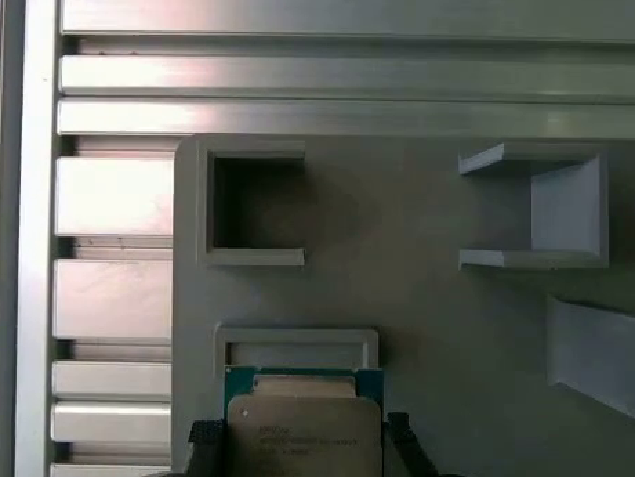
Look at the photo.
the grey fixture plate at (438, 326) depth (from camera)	0.21m
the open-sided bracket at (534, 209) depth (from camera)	0.21m
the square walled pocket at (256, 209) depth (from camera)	0.20m
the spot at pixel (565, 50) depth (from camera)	0.22m
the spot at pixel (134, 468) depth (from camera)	0.21m
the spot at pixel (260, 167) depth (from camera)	0.19m
